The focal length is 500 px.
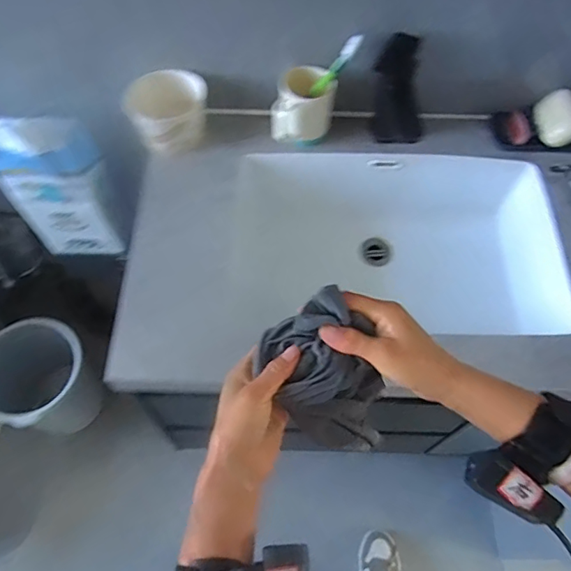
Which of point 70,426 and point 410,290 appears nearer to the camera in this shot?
point 410,290

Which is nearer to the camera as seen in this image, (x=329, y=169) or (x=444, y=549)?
(x=329, y=169)

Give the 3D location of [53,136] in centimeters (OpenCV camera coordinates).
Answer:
(-39.3, -25.3, 84.8)

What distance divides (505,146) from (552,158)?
77mm

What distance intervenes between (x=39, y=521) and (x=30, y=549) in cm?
6.6

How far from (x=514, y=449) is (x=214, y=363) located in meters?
0.41

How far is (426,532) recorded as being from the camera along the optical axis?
140.6 centimetres

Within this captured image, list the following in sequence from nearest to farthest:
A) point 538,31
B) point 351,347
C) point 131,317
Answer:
point 351,347, point 131,317, point 538,31

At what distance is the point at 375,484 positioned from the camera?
4.798ft

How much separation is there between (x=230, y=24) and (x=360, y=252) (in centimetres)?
46.3

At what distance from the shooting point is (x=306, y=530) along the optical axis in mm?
1430

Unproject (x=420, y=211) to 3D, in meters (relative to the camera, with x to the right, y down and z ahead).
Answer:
(0.243, -0.132, 0.900)

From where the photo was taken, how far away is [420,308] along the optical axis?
930 mm

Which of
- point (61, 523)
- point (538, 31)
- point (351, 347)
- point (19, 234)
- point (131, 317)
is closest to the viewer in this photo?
point (351, 347)

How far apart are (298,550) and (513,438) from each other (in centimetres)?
18.6

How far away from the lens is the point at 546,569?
1229mm

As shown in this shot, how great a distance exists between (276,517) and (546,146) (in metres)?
1.17

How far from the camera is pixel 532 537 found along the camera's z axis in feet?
4.13

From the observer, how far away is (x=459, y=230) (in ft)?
2.94

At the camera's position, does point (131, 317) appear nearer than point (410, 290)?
Yes

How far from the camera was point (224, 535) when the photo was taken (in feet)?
1.21

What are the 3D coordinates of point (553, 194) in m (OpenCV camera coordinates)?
(0.428, -0.145, 0.798)

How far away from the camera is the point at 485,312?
0.87m
